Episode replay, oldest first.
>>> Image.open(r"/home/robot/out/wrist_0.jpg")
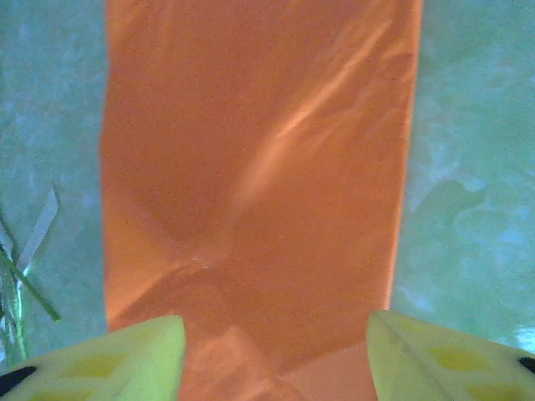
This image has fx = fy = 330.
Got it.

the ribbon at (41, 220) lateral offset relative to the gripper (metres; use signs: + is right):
-0.285
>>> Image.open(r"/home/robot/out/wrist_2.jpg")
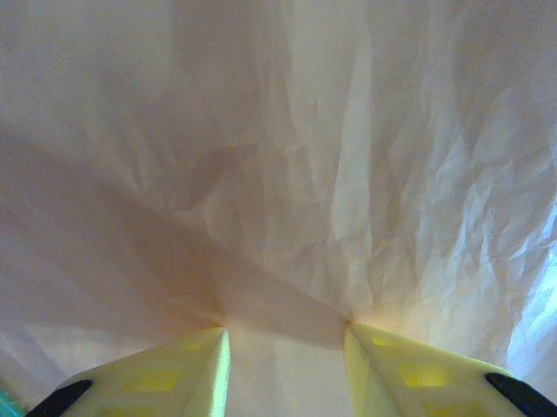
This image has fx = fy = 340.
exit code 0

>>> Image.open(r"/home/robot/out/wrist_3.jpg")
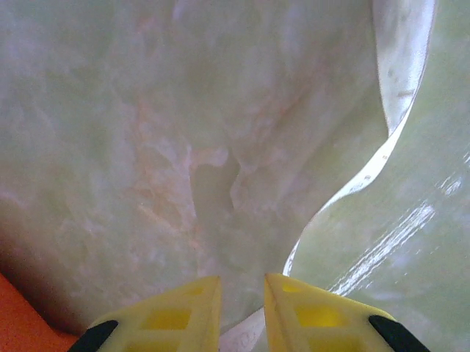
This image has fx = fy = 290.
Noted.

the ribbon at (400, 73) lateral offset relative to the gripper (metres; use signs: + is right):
0.068
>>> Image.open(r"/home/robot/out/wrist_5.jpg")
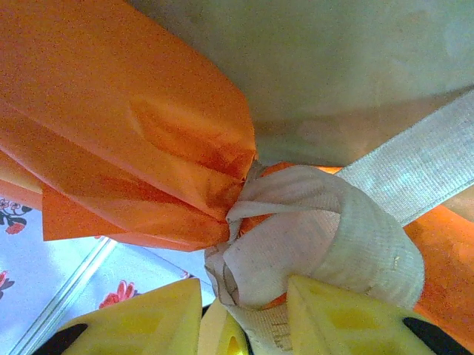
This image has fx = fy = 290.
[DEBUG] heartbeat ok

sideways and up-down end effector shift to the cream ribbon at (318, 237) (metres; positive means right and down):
0.023, -0.019
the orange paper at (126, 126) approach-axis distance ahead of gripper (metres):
0.008
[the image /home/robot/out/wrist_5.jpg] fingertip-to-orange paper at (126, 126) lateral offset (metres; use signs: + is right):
-0.033
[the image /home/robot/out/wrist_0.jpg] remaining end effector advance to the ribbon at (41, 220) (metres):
0.282
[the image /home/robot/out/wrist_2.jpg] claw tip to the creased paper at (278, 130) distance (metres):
0.058
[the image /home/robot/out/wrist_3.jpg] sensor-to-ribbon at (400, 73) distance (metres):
0.120
